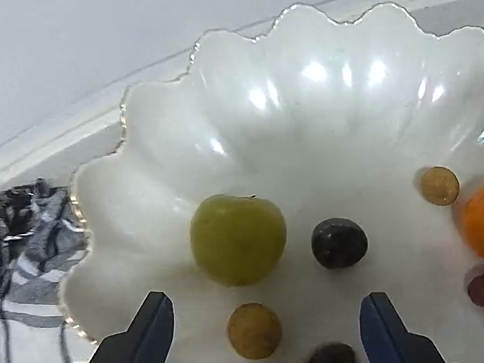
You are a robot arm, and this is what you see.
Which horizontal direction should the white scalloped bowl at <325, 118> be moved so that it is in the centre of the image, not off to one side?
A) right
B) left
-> B) left
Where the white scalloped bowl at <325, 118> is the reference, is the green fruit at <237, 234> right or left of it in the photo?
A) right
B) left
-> B) left
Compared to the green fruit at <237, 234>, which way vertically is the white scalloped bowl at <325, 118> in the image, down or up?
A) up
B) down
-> A) up
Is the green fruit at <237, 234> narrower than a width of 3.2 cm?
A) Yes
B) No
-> B) No
